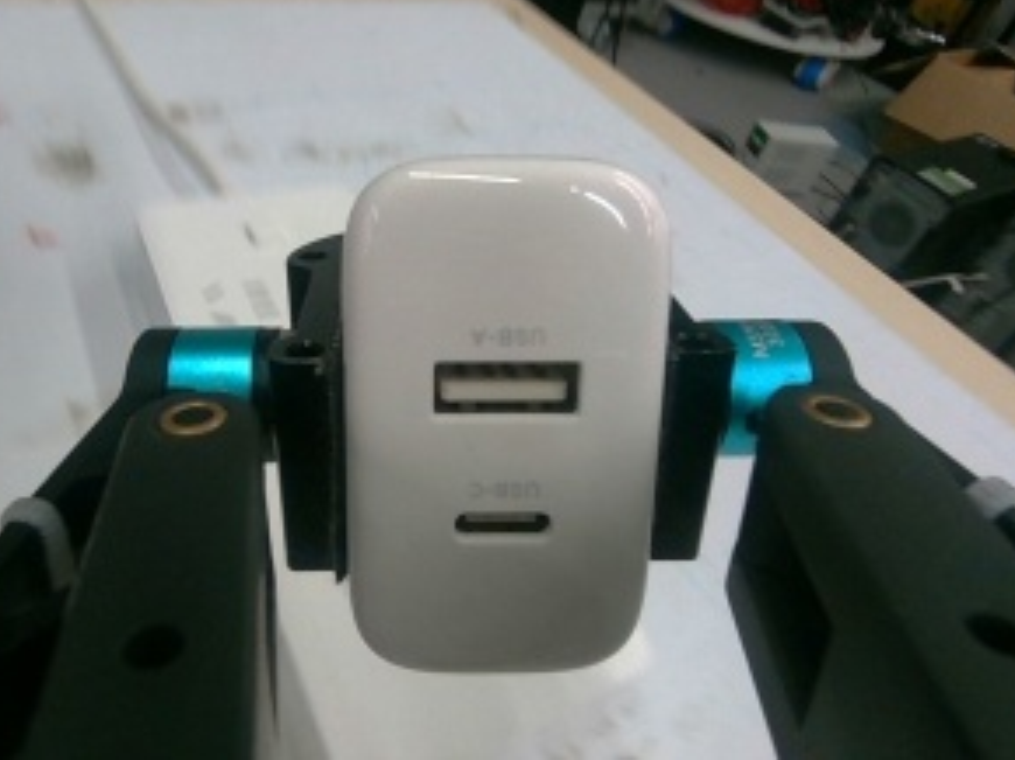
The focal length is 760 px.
the white plug adapter tip-to-tip length	0.06 m
object width the white plug adapter	0.03 m
depth to the white plug adapter	0.08 m
